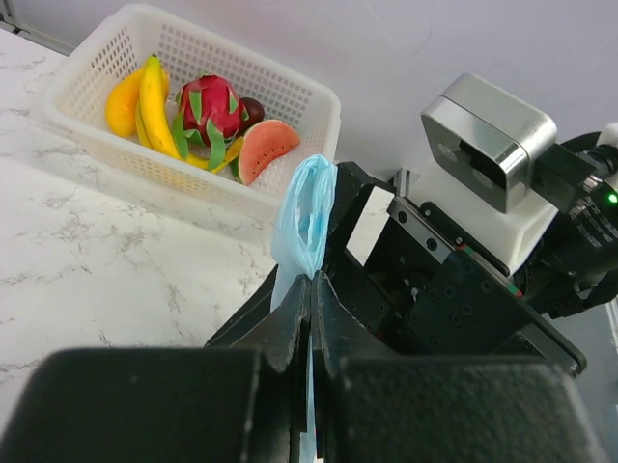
Q: For the log: distance between the basket at <105, 58> and pixel <6, 219> (mm)? Answer in JSON.
A: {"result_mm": 244}
Q: Does the camera see the basket at <105, 58> from a shorter distance than pixel <502, 352>? Answer in JSON.
A: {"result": false}
Q: Which is more close to camera, pixel <24, 316> or pixel <323, 218>? Answer in JSON.
A: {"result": "pixel <323, 218>"}
Q: How far from the camera would you say pixel <350, 297> is (mm)? Answer in JSON.
A: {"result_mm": 205}
Q: What depth does the camera see pixel <6, 219> at (mm)? Answer in JSON.
A: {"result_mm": 445}
Q: How far from the camera would you say pixel <559, 268> is (mm)? Answer in JSON.
A: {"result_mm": 192}
